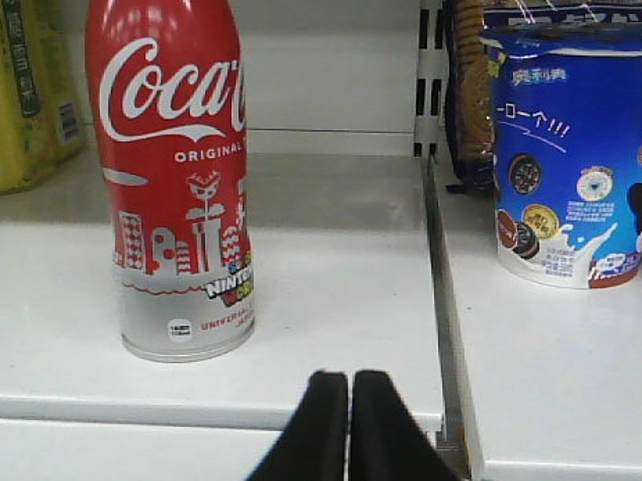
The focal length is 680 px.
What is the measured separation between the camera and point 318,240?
37.5cm

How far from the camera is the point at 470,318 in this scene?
0.932 feet

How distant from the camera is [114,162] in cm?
23.3

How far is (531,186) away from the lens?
299 millimetres

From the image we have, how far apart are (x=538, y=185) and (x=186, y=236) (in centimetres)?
15.4

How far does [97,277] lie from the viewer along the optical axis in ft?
1.093

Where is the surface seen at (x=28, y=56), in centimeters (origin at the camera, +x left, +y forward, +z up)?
(19.1, 46.0, 12.1)

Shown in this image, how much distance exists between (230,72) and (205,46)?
13 millimetres

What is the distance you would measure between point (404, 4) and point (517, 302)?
0.286 meters

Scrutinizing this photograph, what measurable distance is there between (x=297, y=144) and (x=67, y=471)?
360mm

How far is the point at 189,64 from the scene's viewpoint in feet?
0.720

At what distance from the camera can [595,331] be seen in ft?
0.887

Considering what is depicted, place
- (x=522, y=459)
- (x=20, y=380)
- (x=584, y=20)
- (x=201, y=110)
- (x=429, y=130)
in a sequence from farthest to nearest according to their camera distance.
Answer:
1. (x=429, y=130)
2. (x=584, y=20)
3. (x=20, y=380)
4. (x=201, y=110)
5. (x=522, y=459)

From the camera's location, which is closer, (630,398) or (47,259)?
(630,398)

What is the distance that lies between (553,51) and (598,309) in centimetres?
10.9

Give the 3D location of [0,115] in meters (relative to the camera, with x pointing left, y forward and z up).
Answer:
(0.198, 0.437, 0.077)

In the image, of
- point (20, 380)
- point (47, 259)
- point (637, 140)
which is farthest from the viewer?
point (47, 259)

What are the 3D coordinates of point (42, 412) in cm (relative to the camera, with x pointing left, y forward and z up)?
(9.5, 23.8, -5.9)

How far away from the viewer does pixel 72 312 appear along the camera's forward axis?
0.980ft

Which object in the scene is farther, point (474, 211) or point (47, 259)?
point (474, 211)

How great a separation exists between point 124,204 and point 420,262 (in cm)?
15.9

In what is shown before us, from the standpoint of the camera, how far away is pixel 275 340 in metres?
0.273

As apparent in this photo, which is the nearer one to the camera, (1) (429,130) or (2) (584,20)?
(2) (584,20)
